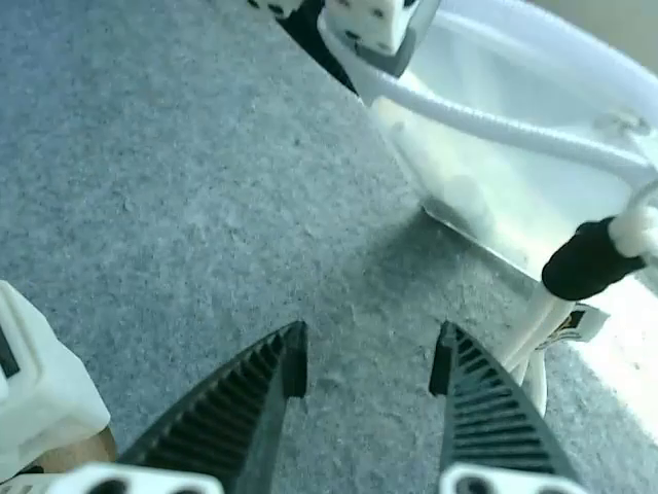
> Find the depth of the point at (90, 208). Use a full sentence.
From where the picture was taken, the point at (90, 208) is about 31.3 cm away.
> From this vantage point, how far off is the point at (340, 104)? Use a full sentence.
The point at (340, 104) sits 40.1 cm from the camera.
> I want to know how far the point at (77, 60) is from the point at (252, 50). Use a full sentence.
The estimated distance from the point at (252, 50) to the point at (77, 60) is 14.9 cm.
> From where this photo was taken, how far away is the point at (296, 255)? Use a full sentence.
Along the camera's viewing axis, the point at (296, 255) is 30.8 cm out.
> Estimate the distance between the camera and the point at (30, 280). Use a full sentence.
The camera is separated from the point at (30, 280) by 27.9 cm.
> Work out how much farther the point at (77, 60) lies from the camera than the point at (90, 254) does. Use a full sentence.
Taking the point at (90, 254) as the reference, the point at (77, 60) is farther away by 10.4 cm.
